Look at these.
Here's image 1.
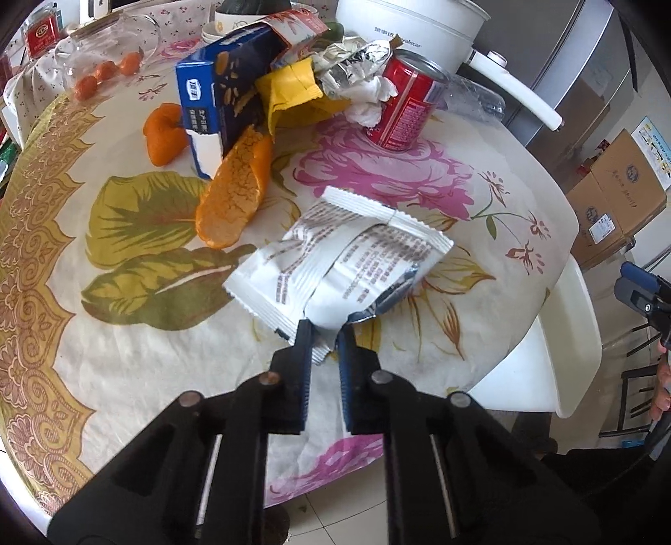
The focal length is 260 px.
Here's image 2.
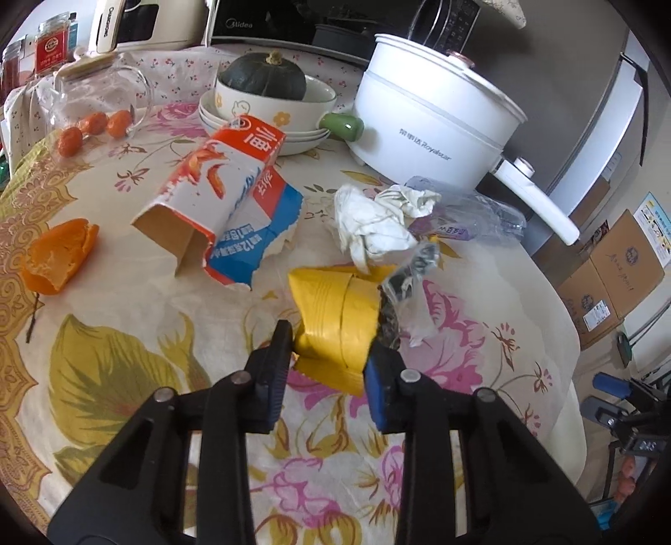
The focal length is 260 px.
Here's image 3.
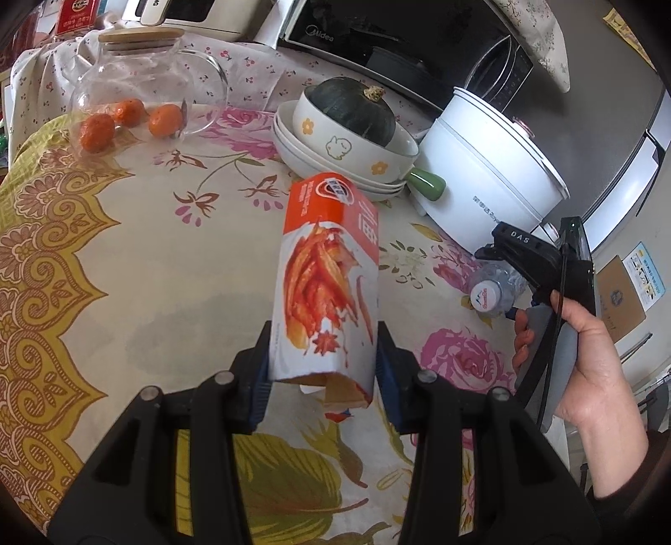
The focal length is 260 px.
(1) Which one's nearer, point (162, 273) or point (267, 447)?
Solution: Point (267, 447).
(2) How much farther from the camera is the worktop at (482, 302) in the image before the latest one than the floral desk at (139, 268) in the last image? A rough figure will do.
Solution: 94 mm.
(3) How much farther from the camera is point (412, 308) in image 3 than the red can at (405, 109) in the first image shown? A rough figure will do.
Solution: 51 mm.
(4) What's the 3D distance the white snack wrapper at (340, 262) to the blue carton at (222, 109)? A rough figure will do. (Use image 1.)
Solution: 107 mm.
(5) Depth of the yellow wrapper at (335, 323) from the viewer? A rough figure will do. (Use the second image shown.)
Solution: 103 mm.
